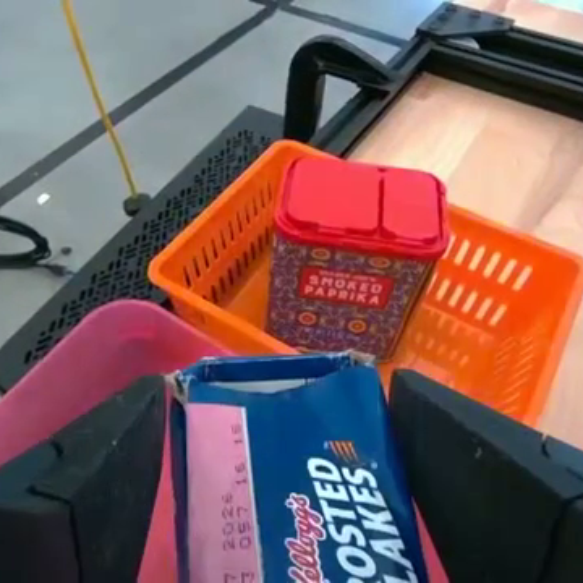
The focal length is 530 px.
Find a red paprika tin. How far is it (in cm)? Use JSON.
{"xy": [358, 258], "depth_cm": 19.9}
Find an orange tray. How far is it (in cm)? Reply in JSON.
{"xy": [497, 266], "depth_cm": 23.5}
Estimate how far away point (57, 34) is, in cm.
215.5
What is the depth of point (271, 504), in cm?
9.1
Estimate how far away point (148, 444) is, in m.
0.089
